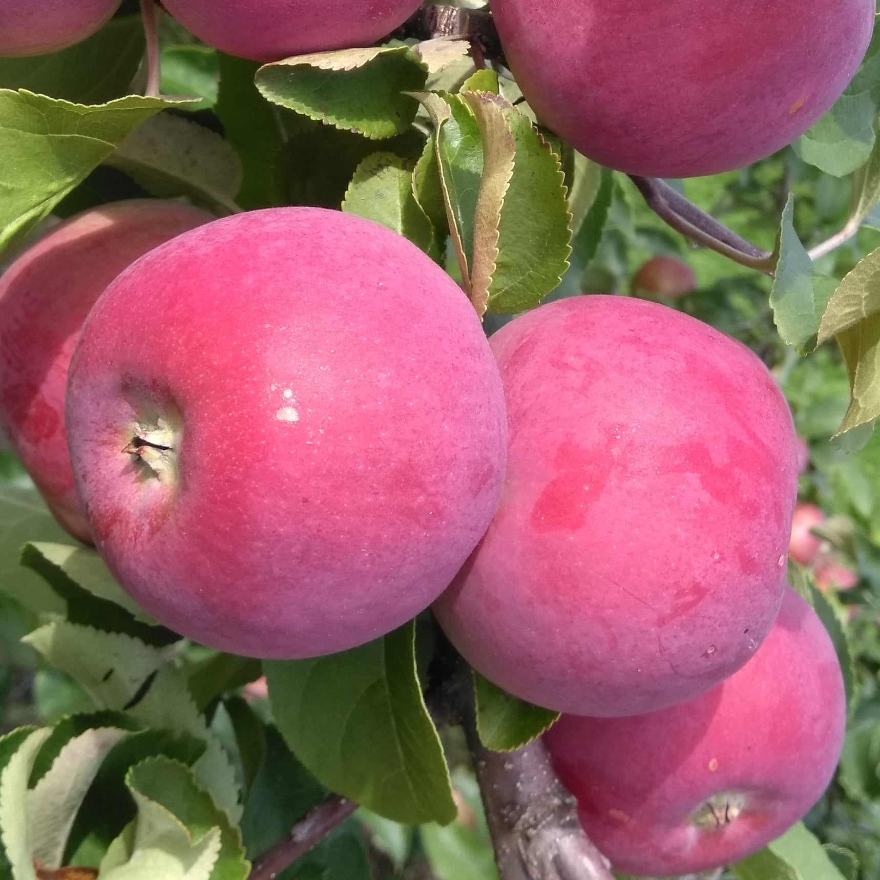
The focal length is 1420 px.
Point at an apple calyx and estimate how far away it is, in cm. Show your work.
Pixel: (155, 451)
Edge pixels: (147, 426), (164, 481)
Size in the image = √((164 − 147)² + (481 − 426)²) = 58 px
True size ≈ 1.0 cm
Depth = focal length × true size / size in the image = 1420 × 1.0 / 58 = 24.5 cm
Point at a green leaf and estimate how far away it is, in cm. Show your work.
Pixel: (516, 211)
Edge pixels: (503, 99), (521, 310)
Size in the image = √((521 − 503)² + (310 − 99)²) = 212 px
True size ≈ 4.1 cm
Depth = focal length × true size / size in the image = 1420 × 4.1 / 212 = 27.5 cm
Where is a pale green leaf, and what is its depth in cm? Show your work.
Pixel: (349, 88)
Edge pixels: (255, 81), (422, 86)
Size in the image = √((422 − 255)² + (86 − 81)²) = 167 px
True size ≈ 3.2 cm
Depth = focal length × true size / size in the image = 1420 × 3.2 / 167 = 27.2 cm
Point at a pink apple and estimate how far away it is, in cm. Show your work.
Pixel: (285, 433)
Edge pixels: (274, 211), (296, 655)
Size in the image = √((296 − 274)² + (655 − 211)²) = 445 px
True size ≈ 7.7 cm
Depth = focal length × true size / size in the image = 1420 × 7.7 / 445 = 24.6 cm
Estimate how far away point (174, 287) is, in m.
0.25
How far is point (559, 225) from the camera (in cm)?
28.1
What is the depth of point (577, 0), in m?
0.26
